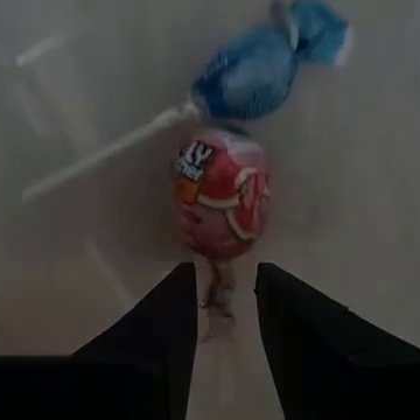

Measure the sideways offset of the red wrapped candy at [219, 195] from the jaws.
Left 0.4 cm
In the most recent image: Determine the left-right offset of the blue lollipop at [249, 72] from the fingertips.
Right 0.3 cm
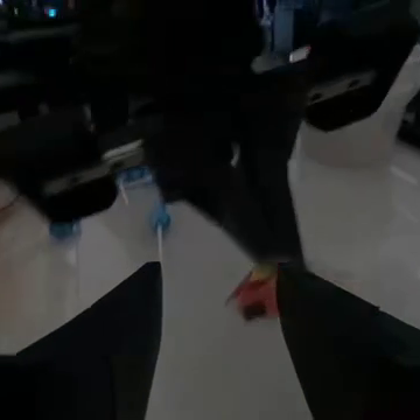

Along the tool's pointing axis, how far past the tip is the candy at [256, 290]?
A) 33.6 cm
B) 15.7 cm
B
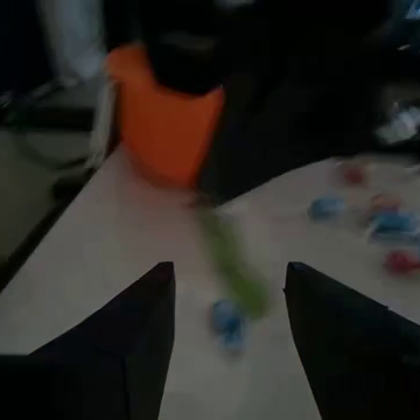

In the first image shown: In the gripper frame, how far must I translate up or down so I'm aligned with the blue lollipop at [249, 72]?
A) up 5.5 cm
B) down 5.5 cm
A
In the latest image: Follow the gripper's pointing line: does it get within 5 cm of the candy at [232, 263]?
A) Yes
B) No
B
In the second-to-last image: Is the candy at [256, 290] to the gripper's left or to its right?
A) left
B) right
B
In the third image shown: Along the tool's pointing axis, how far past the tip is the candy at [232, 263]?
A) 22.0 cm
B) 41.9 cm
A
